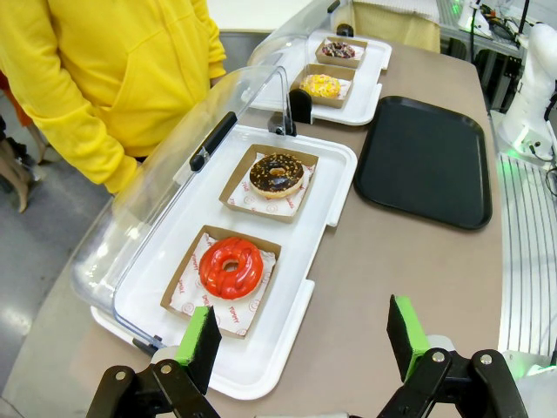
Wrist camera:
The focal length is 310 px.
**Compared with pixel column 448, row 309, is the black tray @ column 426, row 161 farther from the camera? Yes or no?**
Yes.

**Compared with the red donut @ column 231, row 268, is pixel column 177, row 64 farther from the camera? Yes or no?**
Yes.

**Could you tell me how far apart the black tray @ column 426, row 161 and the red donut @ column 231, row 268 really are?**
Around 42.2 cm.

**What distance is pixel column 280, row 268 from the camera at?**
Around 45.7 cm.

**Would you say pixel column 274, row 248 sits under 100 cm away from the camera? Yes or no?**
Yes.

